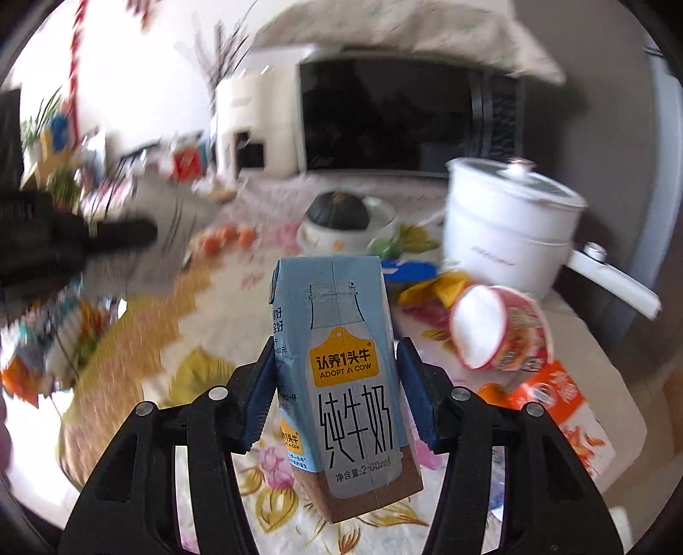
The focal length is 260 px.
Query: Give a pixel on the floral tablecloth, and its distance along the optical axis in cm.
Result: (x=141, y=324), 33.4 centimetres
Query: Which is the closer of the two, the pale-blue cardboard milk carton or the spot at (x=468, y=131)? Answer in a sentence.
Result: The pale-blue cardboard milk carton is closer to the camera.
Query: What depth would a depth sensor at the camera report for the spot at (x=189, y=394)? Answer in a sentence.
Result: I'd estimate 24.6 centimetres.
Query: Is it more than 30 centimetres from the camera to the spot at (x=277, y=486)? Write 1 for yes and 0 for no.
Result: 0
